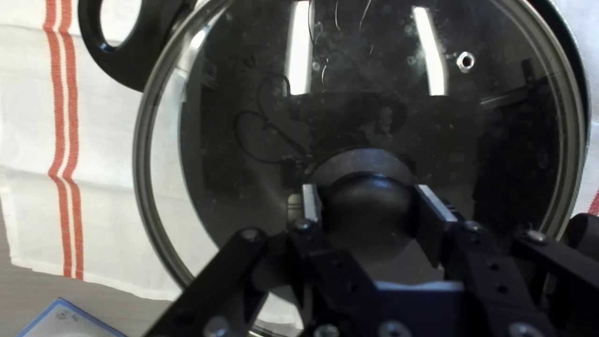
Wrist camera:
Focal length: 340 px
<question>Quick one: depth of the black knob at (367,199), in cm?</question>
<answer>14.9 cm from the camera.</answer>
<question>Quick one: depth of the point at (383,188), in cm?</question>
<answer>15.1 cm from the camera.</answer>
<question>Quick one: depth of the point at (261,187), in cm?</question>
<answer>21.2 cm from the camera.</answer>
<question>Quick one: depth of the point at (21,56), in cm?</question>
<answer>34.5 cm from the camera.</answer>
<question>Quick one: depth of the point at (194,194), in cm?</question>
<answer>21.7 cm from the camera.</answer>
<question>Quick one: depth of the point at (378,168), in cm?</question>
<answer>15.9 cm from the camera.</answer>
